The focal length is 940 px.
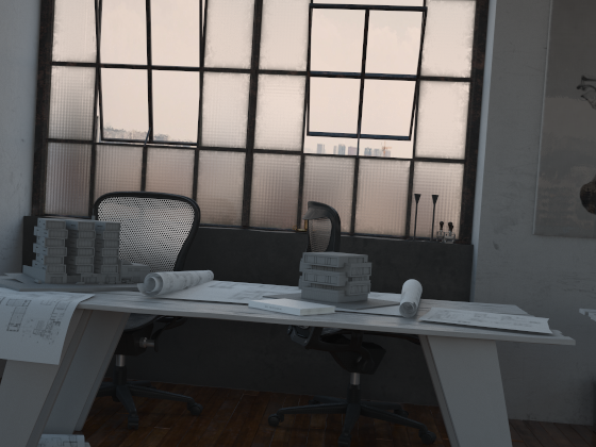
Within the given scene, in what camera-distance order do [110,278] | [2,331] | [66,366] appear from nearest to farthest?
[2,331], [66,366], [110,278]

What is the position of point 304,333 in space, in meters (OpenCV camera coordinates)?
(0.03, 0.51, 4.40)

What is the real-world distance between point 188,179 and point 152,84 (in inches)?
23.5

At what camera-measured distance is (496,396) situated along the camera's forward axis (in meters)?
3.08

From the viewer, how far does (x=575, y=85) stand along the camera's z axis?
4992mm

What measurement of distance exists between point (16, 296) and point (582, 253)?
10.1 ft

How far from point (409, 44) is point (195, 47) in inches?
47.1

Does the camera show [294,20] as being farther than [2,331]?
Yes

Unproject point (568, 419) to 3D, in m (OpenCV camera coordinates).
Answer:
(1.41, 1.03, 5.05)

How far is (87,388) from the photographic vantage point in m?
3.93

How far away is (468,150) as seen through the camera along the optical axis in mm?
5329

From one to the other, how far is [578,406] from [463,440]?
217 centimetres

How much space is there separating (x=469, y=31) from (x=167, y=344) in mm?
2427

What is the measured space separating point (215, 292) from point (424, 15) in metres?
2.15

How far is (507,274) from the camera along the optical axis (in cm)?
505

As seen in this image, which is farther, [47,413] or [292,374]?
[292,374]

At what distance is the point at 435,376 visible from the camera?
3.86m

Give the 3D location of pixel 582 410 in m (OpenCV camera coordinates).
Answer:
(1.48, 0.98, 5.04)

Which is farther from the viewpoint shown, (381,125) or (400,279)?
(381,125)

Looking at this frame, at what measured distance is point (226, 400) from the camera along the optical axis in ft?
16.3

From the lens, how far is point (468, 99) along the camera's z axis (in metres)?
5.36

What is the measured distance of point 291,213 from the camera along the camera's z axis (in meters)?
5.42

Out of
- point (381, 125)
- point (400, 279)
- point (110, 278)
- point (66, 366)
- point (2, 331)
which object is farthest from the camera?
point (381, 125)
